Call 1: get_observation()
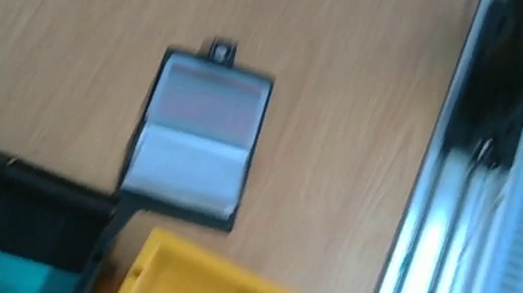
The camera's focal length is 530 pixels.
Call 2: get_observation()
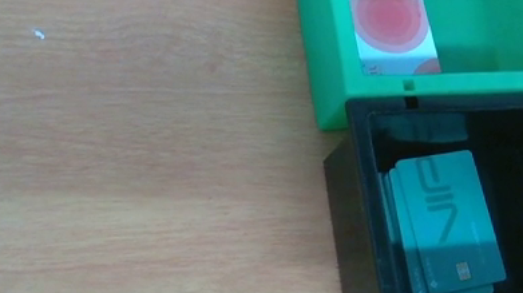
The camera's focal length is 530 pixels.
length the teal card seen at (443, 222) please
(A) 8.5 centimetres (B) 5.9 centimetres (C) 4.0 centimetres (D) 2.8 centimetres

(A) 8.5 centimetres

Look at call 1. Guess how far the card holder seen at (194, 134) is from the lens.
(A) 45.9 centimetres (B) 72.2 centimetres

(A) 45.9 centimetres

